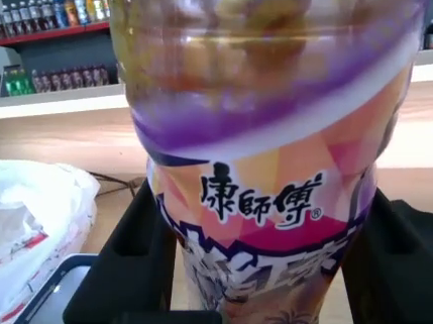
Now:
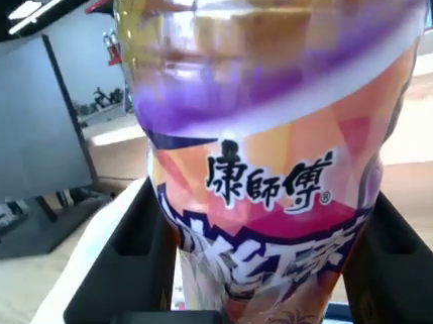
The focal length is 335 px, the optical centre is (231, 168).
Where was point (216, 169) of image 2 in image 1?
moved
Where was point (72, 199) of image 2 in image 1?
out of view
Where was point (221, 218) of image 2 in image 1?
moved
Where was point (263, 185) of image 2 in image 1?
moved
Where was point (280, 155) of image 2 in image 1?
moved
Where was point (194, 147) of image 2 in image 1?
moved
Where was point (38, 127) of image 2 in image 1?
out of view
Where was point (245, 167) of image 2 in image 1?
moved
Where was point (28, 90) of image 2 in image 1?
out of view
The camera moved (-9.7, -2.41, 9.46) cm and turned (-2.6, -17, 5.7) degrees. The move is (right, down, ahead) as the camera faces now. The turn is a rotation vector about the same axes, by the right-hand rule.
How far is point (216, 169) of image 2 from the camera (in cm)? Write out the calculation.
In image 1: it moved, so can't triangulate
Estimated depth: about 6.7 cm
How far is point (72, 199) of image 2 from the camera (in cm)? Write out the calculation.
In image 1: out of view, so can't triangulate
Estimated depth: about 87.9 cm
